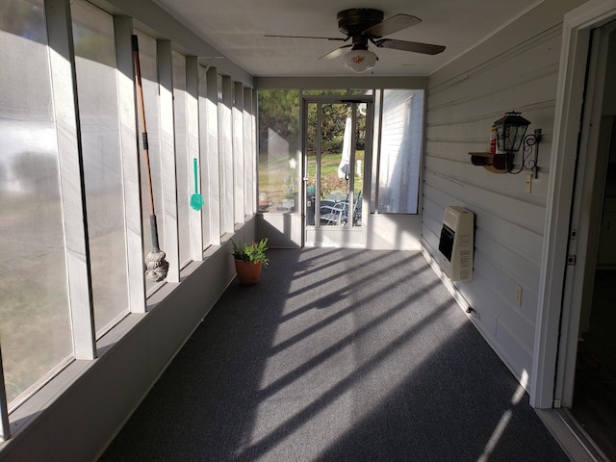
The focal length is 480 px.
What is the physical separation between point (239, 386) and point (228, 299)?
1.71 metres

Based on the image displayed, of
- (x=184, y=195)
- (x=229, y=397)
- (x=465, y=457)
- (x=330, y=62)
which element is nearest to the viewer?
(x=465, y=457)

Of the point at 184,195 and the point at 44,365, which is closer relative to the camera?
the point at 44,365

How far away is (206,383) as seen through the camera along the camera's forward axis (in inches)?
121

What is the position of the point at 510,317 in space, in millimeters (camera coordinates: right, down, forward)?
(1417, 602, 3359)

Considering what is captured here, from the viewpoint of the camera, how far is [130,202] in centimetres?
281

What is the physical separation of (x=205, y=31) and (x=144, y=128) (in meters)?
1.50

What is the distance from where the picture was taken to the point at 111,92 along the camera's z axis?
8.77 ft

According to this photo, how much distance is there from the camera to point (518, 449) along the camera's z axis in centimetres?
246

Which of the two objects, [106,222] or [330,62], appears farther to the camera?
[330,62]

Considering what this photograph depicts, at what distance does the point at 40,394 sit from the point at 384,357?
2256 millimetres

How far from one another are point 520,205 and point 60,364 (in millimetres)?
2860

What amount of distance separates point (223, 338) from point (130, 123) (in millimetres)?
1814

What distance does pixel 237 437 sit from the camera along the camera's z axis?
2.53 m

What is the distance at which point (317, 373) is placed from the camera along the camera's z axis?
3234mm

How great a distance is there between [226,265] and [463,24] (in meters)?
3.13

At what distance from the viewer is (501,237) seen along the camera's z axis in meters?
3.56

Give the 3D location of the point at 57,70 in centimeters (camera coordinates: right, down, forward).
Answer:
(-109, -70, 208)

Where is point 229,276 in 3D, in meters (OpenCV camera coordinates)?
(-0.85, 0.49, 5.18)

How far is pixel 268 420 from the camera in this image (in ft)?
8.81

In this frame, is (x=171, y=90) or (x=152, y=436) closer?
(x=152, y=436)

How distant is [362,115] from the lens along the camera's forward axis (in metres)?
6.62

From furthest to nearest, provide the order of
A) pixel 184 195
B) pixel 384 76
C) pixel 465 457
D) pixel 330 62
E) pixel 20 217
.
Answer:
pixel 384 76, pixel 330 62, pixel 184 195, pixel 465 457, pixel 20 217
